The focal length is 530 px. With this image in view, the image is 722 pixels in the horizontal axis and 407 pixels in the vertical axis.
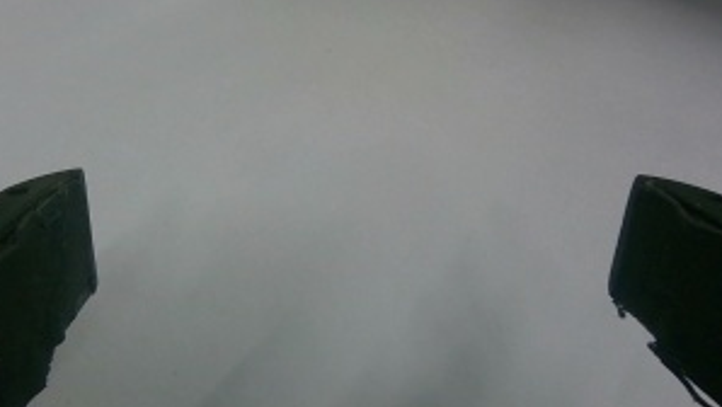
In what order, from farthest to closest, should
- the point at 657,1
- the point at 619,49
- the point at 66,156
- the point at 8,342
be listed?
the point at 657,1, the point at 619,49, the point at 66,156, the point at 8,342

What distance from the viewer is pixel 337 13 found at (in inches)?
8.97

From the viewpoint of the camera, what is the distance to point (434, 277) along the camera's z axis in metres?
0.159

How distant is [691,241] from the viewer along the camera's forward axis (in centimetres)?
8.0

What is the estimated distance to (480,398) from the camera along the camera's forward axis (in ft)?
0.461

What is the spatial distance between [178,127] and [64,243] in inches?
4.21

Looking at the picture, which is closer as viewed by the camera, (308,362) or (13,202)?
(13,202)

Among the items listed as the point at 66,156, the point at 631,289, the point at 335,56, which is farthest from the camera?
the point at 335,56

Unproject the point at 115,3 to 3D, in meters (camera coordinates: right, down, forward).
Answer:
(-0.104, -0.084, 0.207)

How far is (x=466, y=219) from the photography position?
17.3 cm

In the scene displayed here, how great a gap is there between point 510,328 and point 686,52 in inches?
7.10

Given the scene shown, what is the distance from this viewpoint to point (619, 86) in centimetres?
23.0

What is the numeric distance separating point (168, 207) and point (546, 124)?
0.142 meters

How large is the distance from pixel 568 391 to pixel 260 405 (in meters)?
0.080

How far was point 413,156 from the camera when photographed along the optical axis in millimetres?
185

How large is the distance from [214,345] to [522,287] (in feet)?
0.295

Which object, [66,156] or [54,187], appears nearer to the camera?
[54,187]

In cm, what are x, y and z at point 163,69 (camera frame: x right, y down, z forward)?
(-7.5, -5.1, 18.9)

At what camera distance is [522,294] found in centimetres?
16.1

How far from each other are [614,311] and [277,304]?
0.322 feet

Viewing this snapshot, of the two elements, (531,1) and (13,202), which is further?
(531,1)

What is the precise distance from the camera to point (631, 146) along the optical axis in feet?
0.683

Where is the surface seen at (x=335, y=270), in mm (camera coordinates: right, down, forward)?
(-8, 19, 154)
